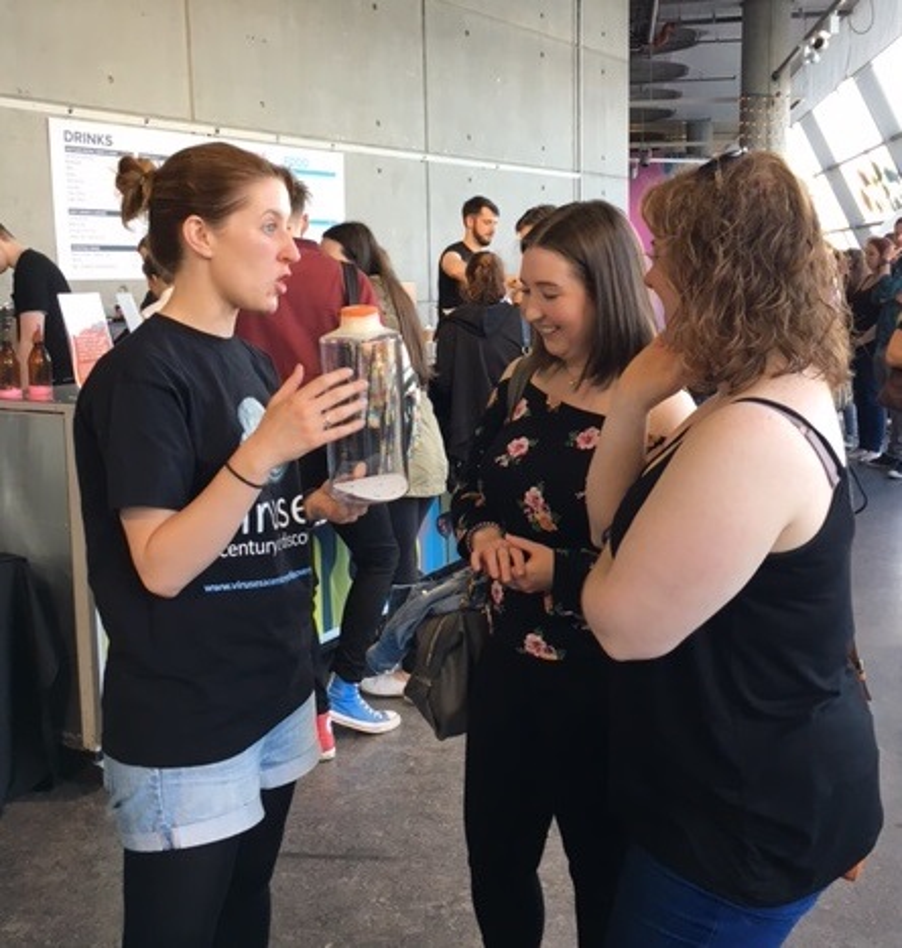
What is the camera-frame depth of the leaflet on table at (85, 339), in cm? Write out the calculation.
Opposite edges: (62, 293), (80, 386)
True size across the line of sight ≈ 26.8 cm
Size in pixels = √((80 − 62)² + (386 − 293)²) = 95 px
Focal length ≈ 1020 px
Distance from the camera = focal length × true size / size in pixels = 1020 × 26.8 / 95 = 287.7 cm
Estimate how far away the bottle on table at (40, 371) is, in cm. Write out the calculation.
Opposite edges: (40, 332), (40, 400)
True size across the line of sight ≈ 22.2 cm
Size in pixels = 400 − 332 = 68 px
Distance from the camera = focal length × true size / size in pixels = 1020 × 22.2 / 68 = 333.0 cm
